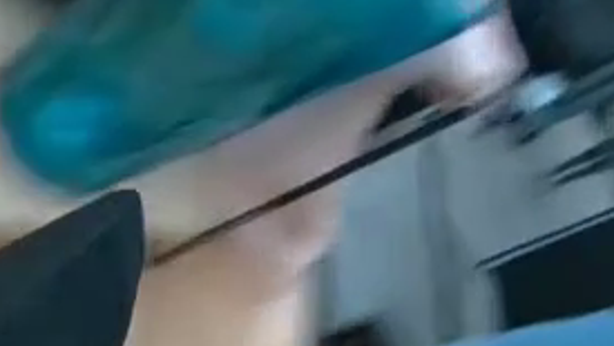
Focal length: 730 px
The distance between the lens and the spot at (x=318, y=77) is 21.8 centimetres.
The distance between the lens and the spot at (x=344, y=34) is 20.1 centimetres.
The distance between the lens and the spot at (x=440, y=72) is 27.1 centimetres.
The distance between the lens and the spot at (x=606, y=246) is 266.7 centimetres.
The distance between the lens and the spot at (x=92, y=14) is 22.3 centimetres.
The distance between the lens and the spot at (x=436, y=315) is 247.8 centimetres.
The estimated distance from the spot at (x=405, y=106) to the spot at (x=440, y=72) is 3.9 centimetres.
